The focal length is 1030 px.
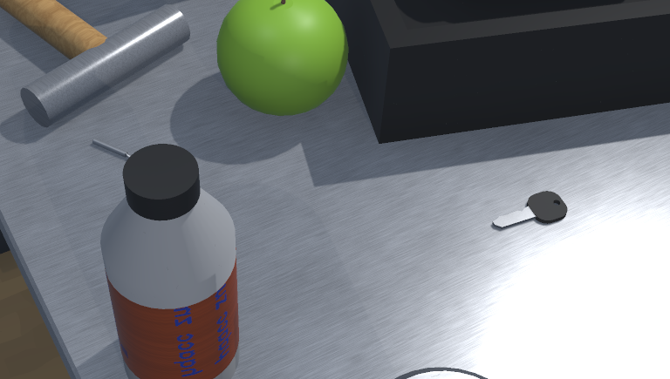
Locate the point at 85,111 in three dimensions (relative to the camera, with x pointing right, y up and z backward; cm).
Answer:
(-15.0, 4.7, -61.9)

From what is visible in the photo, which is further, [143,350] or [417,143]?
[417,143]

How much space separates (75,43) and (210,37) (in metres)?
0.089

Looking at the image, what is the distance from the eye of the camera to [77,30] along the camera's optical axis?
24.76 inches

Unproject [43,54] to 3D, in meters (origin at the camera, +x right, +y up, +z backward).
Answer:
(-0.185, 0.086, -0.650)

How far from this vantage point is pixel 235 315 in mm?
475

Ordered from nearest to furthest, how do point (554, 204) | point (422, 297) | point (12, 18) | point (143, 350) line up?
point (143, 350) → point (422, 297) → point (554, 204) → point (12, 18)

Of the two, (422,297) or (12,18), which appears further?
(12,18)

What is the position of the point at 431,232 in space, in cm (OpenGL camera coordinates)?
(5.4, -2.4, -57.0)

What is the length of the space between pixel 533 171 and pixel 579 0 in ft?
0.549

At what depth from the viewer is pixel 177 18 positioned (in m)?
0.643

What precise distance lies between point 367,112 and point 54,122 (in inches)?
7.36

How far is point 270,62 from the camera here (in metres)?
0.573

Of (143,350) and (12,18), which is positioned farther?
(12,18)

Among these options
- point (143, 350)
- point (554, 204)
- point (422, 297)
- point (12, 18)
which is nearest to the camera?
point (143, 350)

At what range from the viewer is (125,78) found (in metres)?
0.631

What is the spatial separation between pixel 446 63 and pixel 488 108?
0.171 ft

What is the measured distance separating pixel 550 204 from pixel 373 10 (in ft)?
0.489

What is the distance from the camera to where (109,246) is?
0.427 metres

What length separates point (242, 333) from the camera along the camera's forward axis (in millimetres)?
520

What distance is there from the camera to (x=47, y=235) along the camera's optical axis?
1.822 feet

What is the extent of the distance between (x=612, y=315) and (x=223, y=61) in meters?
0.258

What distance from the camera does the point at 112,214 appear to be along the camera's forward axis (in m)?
0.434
